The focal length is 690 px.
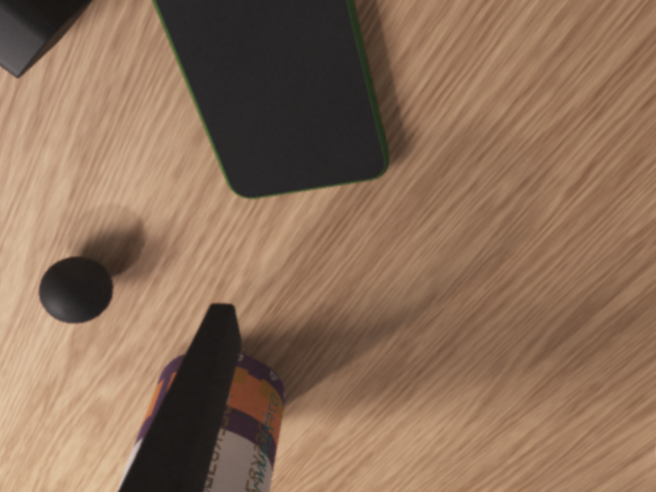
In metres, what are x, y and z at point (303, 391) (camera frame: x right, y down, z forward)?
(-0.013, 0.078, 0.376)

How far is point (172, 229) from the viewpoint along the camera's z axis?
0.315m

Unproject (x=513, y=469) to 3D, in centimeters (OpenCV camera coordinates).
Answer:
(11.2, 13.4, 40.6)

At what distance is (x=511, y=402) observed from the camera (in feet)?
1.211

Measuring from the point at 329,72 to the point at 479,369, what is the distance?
0.599 feet

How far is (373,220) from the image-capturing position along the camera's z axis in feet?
0.991

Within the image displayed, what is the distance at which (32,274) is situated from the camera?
339mm

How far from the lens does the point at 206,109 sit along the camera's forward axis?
0.267 m

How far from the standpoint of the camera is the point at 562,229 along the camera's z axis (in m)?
0.296

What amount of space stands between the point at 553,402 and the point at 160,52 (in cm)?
26.4

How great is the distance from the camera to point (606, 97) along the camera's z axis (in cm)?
25.6

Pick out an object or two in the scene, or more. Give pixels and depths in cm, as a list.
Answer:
- phone (266,46): 24.9 cm
- can (235,453): 31.2 cm
- ball (76,289): 30.7 cm

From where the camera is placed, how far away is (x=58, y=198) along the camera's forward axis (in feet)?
1.017

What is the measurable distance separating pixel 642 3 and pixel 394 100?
0.318ft
